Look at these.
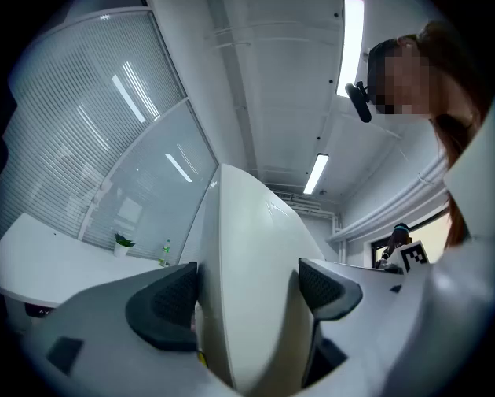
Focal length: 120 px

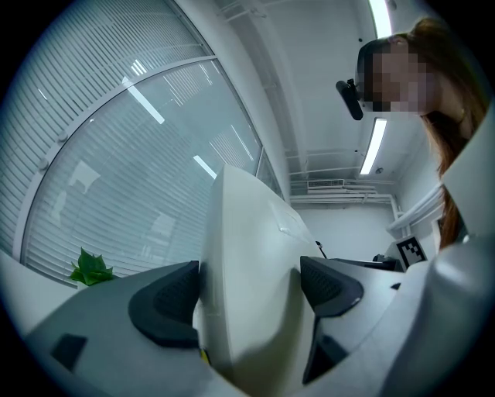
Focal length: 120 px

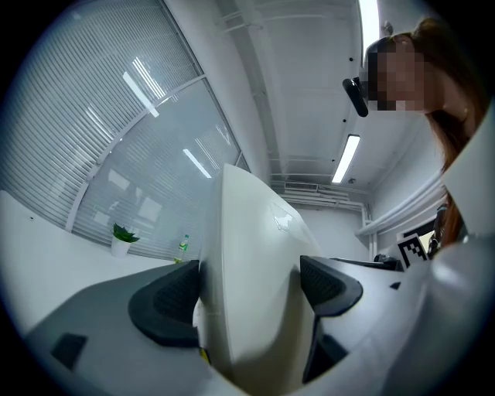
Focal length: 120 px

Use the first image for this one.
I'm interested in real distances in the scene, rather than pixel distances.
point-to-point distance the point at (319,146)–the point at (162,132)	2.62 m.
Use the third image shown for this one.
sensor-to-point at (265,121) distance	2.17 m.
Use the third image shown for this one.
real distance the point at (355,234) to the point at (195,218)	3.88 m.
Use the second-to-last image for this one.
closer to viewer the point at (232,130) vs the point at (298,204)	The point at (232,130).
